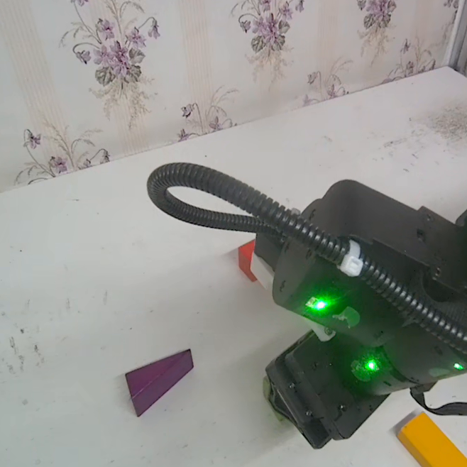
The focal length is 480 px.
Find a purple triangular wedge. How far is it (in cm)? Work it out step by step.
Pixel: (151, 379)
Edges: (129, 395), (189, 372)
Apparent size = sqrt((189 - 129)**2 + (395 - 372)**2) = 64 px
True size ~ 5.6 cm
Depth = focal length * true size / apparent size = 480 * 5.6 / 64 = 42.0 cm
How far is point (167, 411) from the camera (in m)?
0.421
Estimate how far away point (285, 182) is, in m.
0.654
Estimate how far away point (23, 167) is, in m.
0.631
